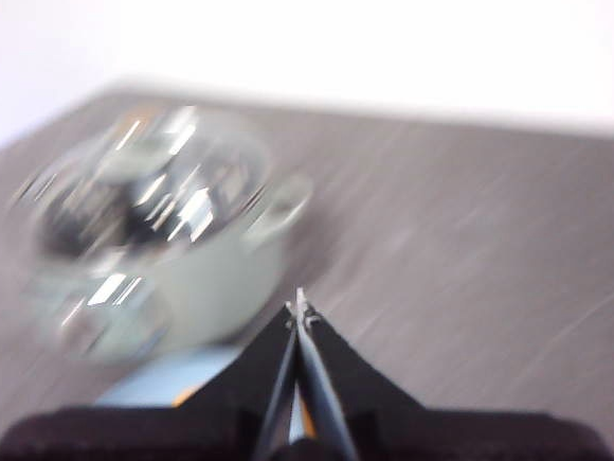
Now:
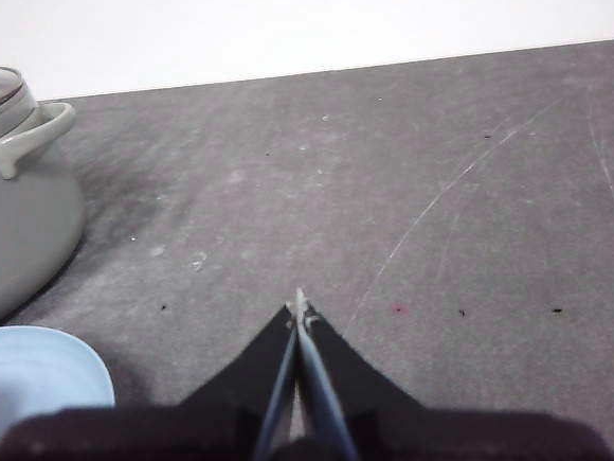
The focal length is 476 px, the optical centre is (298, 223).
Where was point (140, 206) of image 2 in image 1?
[316, 256]
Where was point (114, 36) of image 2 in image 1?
[308, 62]
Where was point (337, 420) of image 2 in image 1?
on the gripper
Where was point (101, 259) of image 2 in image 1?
hidden
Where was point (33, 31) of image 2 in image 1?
[241, 47]
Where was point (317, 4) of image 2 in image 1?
[505, 65]
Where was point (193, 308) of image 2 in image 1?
hidden
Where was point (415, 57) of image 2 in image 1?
[595, 129]
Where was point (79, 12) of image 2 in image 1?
[284, 38]
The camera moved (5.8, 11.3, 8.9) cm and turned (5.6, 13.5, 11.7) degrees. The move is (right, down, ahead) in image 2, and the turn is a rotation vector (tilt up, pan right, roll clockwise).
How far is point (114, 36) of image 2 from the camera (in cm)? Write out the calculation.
Same point in image 1: (308, 62)
Lens distortion: small
Without the rotation = (308, 62) rotated by (-5.6, -13.5, -11.7) degrees = (168, 121)
Disparity in y = 121 - 36 = 85 px
Pixels from centre = 121 - 223 = -102 px
Depth = (focal length * move down - pixels from centre * move ahead) / disparity = (476 * 11.3 - (-102) * 8.9) / 85 = (5378.8 - (-907.8)) / 85 = 6286.6 / 85 = 74.0 cm
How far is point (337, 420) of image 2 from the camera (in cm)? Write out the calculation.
Same point in image 1: it moves with the camera, so can't triangulate
Depth ≈ 7.8 cm
